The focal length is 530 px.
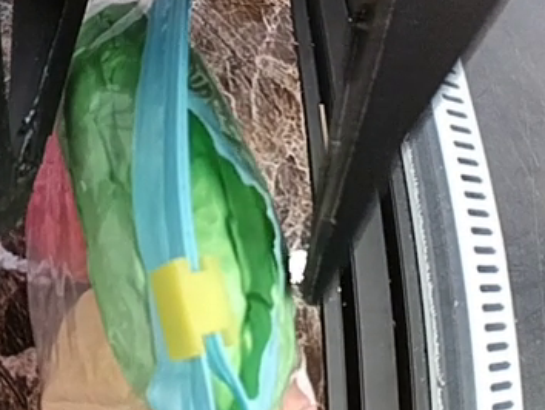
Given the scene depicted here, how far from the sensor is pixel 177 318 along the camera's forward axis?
0.247 ft

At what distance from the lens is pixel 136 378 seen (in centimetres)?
8.3

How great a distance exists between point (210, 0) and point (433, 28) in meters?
0.226

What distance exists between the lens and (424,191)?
0.279 metres

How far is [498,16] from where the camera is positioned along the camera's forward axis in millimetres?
384

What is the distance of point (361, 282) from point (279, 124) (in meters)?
0.086

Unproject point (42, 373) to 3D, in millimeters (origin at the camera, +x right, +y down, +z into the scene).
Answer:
(-83, 62, 174)

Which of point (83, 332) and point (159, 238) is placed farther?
point (83, 332)

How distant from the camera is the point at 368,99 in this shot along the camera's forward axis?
0.076 m

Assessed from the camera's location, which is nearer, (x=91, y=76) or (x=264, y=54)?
(x=91, y=76)

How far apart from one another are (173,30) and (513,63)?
351mm

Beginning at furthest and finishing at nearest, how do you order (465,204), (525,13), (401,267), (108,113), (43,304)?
1. (525,13)
2. (465,204)
3. (401,267)
4. (43,304)
5. (108,113)

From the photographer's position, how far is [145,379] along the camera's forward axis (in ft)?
0.264

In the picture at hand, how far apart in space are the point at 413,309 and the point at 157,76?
0.201 metres

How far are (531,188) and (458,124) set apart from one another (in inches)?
2.76

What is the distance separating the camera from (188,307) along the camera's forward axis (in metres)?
0.075

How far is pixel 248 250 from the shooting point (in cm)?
8.9

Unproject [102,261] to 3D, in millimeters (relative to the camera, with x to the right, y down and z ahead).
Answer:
(-30, 10, 90)

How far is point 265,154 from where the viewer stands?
0.818ft

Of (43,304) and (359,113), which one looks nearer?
(359,113)

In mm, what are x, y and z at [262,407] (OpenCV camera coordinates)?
(-1, 33, 82)

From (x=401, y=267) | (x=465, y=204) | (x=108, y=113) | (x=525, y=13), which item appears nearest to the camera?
(x=108, y=113)

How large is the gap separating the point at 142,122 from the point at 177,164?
0.040 ft
